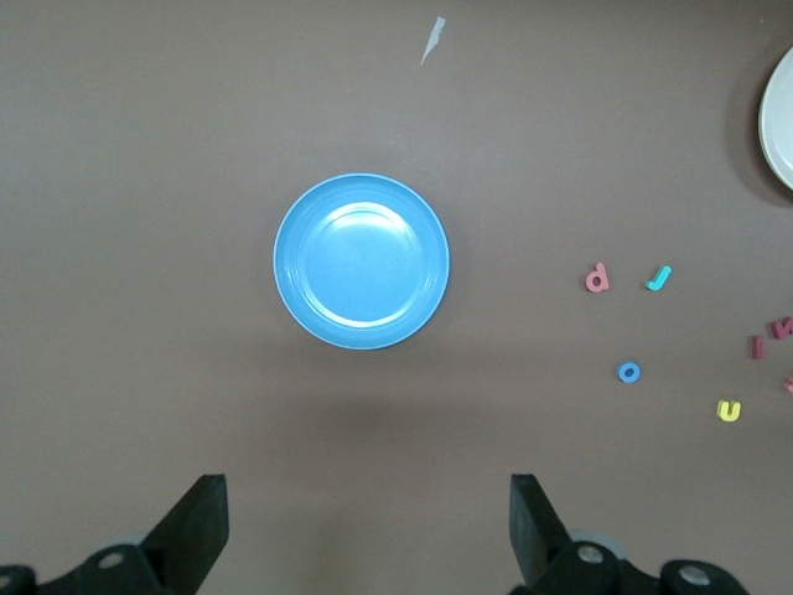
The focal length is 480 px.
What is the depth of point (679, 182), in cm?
54.7
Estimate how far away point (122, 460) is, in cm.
59.1
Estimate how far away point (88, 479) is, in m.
0.59
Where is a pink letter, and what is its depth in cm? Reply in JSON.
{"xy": [596, 279], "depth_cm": 56.1}
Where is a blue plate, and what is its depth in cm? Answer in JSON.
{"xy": [362, 248], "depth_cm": 55.3}
